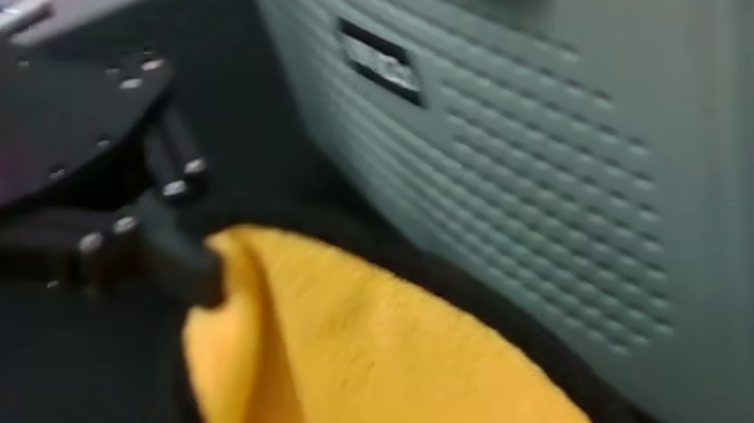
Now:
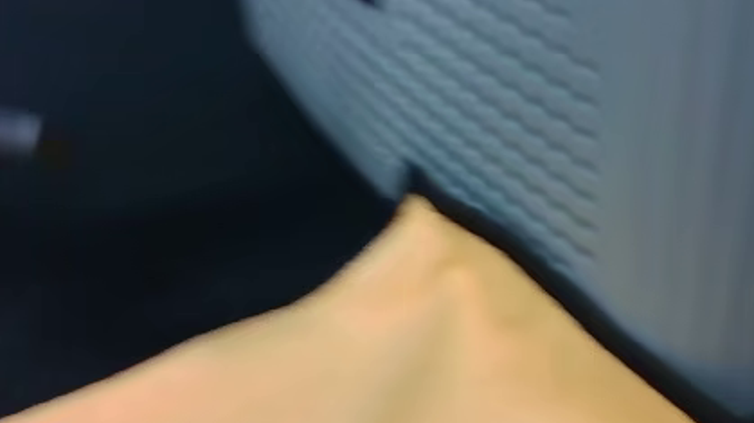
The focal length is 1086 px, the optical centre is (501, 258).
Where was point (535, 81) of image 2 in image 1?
[582, 164]
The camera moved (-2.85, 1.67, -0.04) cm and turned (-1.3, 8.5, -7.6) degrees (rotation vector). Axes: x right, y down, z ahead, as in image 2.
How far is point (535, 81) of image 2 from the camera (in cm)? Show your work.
In image 1: (582, 164)
Lens distortion: small
Corrected for the turn = (582, 164) rotated by (1.3, -8.5, 7.6) degrees = (434, 140)
Disparity in x = 434 − 535 = -101 px
Pixels from centre = 434 − 501 = -67 px
Depth = (focal length × move right − pixels from centre × move ahead) ÷ disparity = (1086 × (-2.85) − (-67) × (-0.04)) ÷ (-101) = (-3095.1 − 2.68) ÷ (-101) = -3097.78 ÷ (-101) = 30.7 cm
